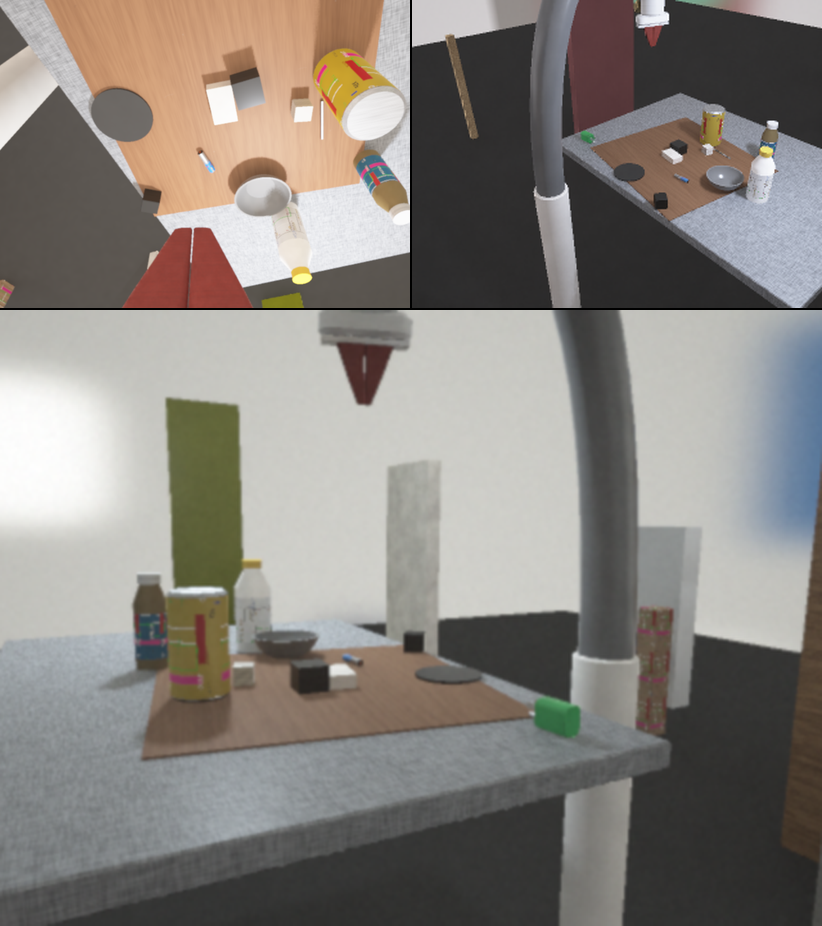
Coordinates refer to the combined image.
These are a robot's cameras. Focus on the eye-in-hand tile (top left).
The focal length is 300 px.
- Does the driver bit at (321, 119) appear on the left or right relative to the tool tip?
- right
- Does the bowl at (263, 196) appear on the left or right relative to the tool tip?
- right
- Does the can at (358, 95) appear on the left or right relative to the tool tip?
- right
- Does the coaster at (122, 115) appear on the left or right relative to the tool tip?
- left
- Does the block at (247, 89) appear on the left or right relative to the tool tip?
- right
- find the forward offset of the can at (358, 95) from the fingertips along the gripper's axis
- about 0.20m
